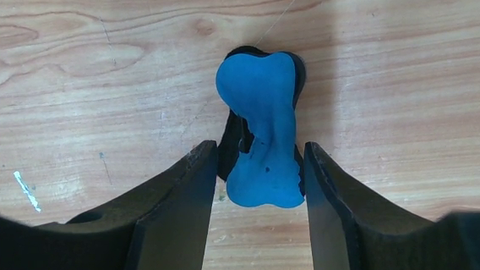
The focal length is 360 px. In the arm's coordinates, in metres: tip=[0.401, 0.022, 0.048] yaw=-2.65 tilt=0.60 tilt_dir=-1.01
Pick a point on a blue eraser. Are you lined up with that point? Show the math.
Blue eraser: at (262, 114)
Going straight down, the gripper lands at: (261, 143)
Gap right in the image: about 0.001 m
Gap up in the image: about 0.014 m
Image right, in the arm's axes = (cos(yaw), sin(yaw)) = (cos(-2.65), sin(-2.65)) = (-0.882, -0.472)
Image up, in the arm's axes = (-sin(yaw), cos(yaw)) = (0.472, -0.882)
Move = gap right * image right + gap up * image up = 0.001 * (-0.882, -0.472) + 0.014 * (0.472, -0.882) = (0.006, -0.013) m
New position = tip + move = (0.401, 0.022) + (0.006, -0.013) = (0.407, 0.009) m
Length of the move = sqrt(0.006^2 + (-0.013)^2) = 0.014 m
Lined up (within 0.02 m)? 0.014 < 0.02, so yes
